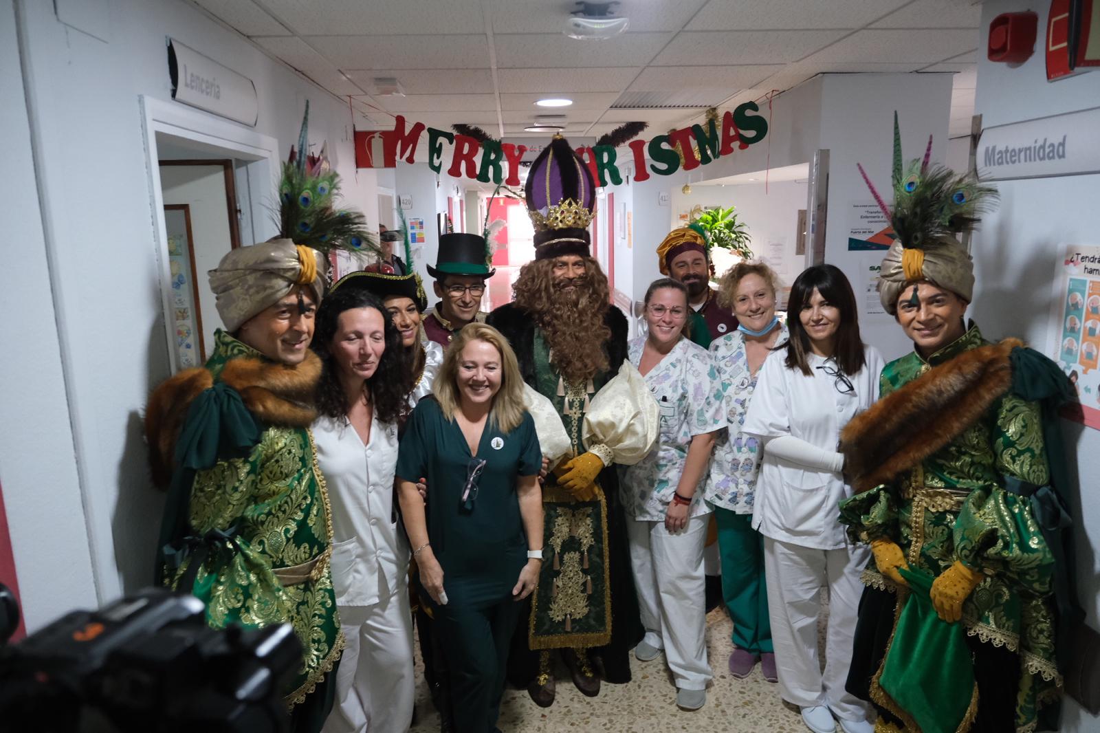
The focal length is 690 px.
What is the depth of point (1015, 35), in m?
2.131
